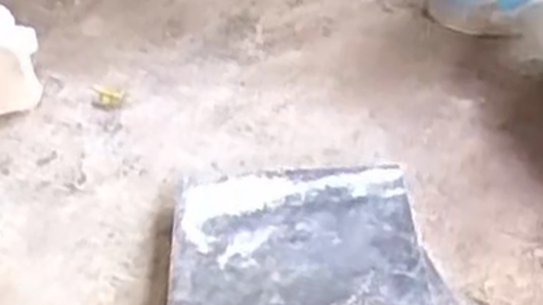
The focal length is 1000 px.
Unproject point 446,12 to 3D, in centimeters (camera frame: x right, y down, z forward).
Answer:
(23.7, -18.9, 133.6)

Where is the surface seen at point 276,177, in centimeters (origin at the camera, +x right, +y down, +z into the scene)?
(0.6, 2.6, 107.5)

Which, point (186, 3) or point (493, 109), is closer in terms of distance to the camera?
point (493, 109)

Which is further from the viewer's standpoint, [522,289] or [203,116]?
[203,116]

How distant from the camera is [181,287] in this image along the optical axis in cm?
94.8

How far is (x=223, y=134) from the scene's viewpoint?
1.168 metres

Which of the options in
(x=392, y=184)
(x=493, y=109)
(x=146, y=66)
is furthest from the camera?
(x=146, y=66)

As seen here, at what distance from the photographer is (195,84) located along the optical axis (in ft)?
4.152

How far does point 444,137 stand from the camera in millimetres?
1145

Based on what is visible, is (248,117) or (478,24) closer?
(248,117)

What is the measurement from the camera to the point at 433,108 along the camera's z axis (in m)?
1.203

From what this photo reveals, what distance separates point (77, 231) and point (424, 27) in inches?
21.83

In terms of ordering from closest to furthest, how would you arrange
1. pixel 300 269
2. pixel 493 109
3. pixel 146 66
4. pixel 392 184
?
pixel 300 269 → pixel 392 184 → pixel 493 109 → pixel 146 66

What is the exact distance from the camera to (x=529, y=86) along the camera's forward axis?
122.1 centimetres

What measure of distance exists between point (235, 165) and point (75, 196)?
0.591 ft

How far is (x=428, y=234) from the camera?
103.6 centimetres

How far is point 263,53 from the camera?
131.9 centimetres

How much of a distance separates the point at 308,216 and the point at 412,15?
44.6 centimetres

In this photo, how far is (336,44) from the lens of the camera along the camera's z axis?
4.408ft

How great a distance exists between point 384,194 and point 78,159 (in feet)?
1.169

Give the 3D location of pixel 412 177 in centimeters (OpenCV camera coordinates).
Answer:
(15.5, 2.7, 109.6)

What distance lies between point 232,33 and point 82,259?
446 mm

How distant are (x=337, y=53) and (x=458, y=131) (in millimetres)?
241
